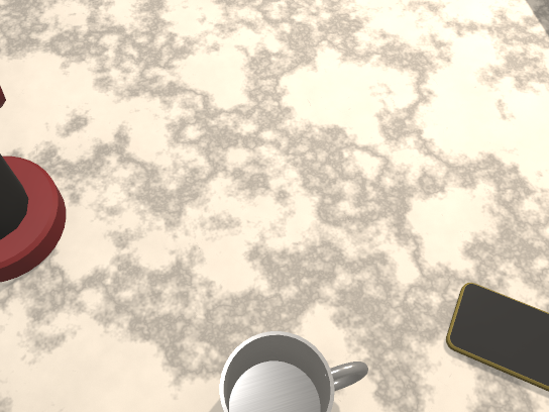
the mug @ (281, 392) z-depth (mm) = 502
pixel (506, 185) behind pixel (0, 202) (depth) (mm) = 115
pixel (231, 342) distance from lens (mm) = 527
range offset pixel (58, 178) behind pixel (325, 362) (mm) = 177
